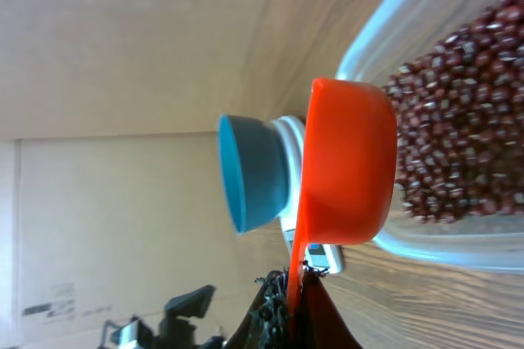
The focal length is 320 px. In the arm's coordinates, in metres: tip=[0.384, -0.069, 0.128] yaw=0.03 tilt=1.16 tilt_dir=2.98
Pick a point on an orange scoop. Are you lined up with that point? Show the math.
Orange scoop: pixel (349, 141)
Where the gripper would land if it went straight down: (462, 246)
Offset right in the image ≈ -0.005 m
Offset up in the image ≈ 0.043 m
Image right, in the arm's axes = (cos(yaw), sin(yaw)) = (cos(0.03), sin(0.03)) = (1.000, 0.030)
Image up, in the arm's axes = (-sin(yaw), cos(yaw)) = (-0.030, 1.000)
Move = offset right × image right + offset up × image up = -0.005 × (1.000, 0.030) + 0.043 × (-0.030, 1.000) = (-0.006, 0.043) m
Target = tip + move = (0.384, -0.069) + (-0.006, 0.043) = (0.378, -0.026) m
Length of the move = √((-0.006)² + 0.043²) = 0.043 m
Lined up (within 0.02 m)? 0.043 ≥ 0.02, so no
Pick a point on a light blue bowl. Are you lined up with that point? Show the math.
Light blue bowl: pixel (252, 160)
Where the gripper would land if it went straight down: (462, 246)
Offset right in the image ≈ -0.275 m
Offset up in the image ≈ -0.021 m (measured in the arm's xy plane; from this camera angle, the point appears above the landing spot)
Image right, in the arm's axes = (cos(yaw), sin(yaw)) = (cos(0.03), sin(0.03)) = (1.000, 0.030)
Image up, in the arm's axes = (-sin(yaw), cos(yaw)) = (-0.030, 1.000)
Move = offset right × image right + offset up × image up = -0.275 × (1.000, 0.030) + (-0.021) × (-0.030, 1.000) = (-0.274, -0.029) m
Target = tip + move = (0.384, -0.069) + (-0.274, -0.029) = (0.110, -0.098) m
Length of the move = √((-0.274)² + (-0.029)²) = 0.276 m
Lined up (within 0.02 m)? 0.276 ≥ 0.02, so no
